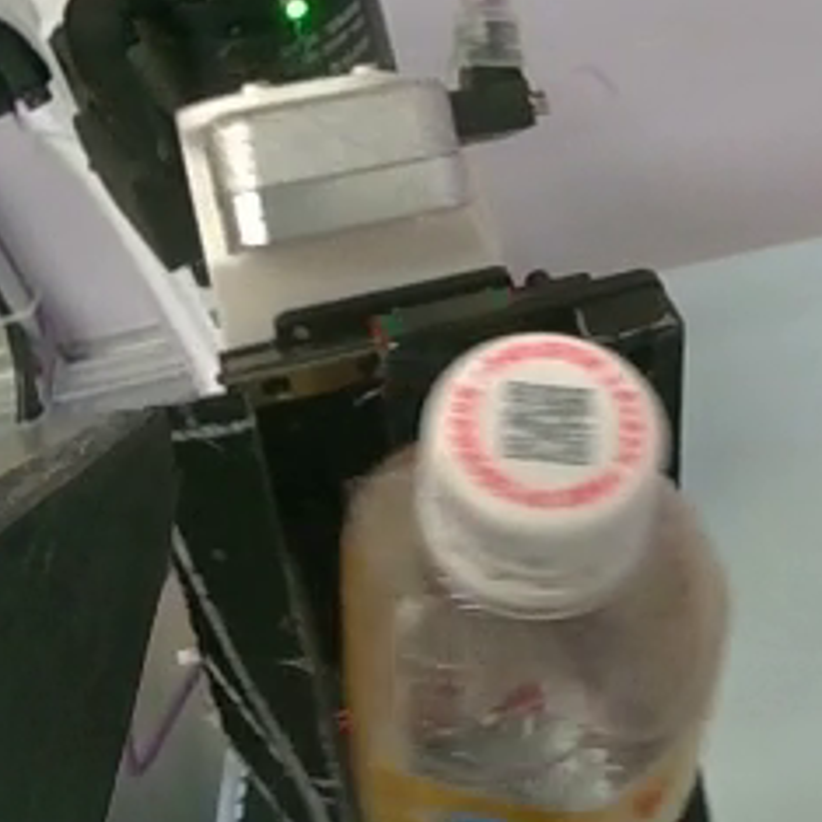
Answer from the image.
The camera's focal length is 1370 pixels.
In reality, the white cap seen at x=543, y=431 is 3.2 cm wide.
